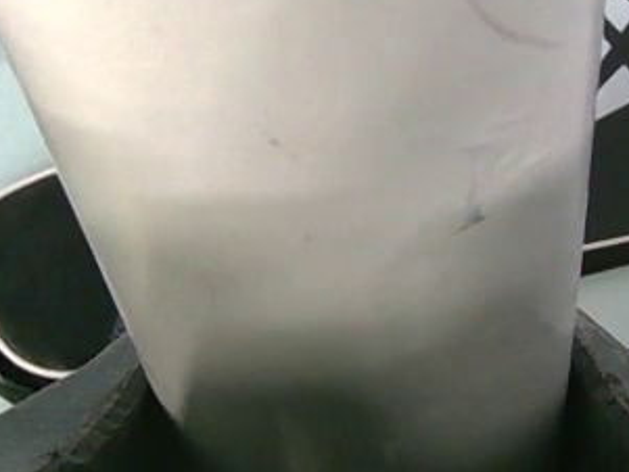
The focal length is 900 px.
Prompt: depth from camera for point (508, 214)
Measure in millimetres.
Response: 79 mm

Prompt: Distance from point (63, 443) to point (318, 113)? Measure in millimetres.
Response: 42 mm

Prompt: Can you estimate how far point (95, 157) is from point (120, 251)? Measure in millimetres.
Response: 12 mm

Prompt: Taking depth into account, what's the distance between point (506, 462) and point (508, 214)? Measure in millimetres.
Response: 35 mm

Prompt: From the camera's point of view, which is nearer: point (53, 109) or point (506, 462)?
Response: Point (53, 109)

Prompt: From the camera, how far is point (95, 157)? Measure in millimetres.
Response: 76 mm

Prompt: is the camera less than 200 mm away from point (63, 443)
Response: Yep

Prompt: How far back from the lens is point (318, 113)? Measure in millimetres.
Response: 68 mm

